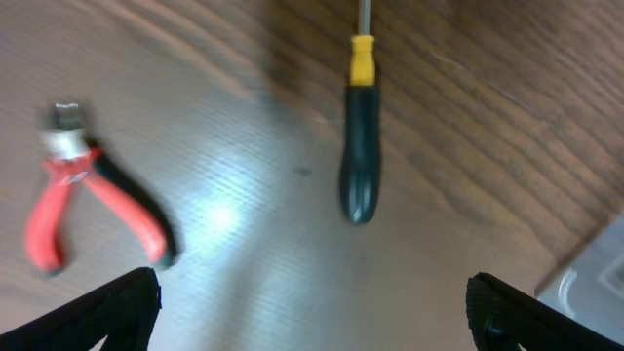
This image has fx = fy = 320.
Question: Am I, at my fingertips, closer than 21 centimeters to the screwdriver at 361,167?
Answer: yes

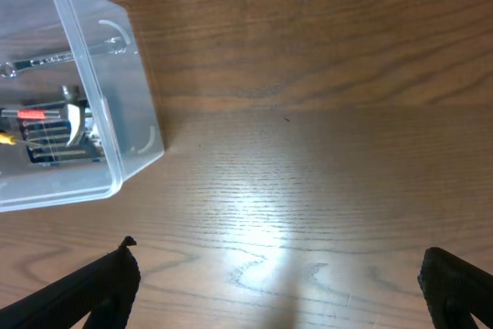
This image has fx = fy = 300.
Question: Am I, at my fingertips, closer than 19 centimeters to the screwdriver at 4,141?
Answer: no

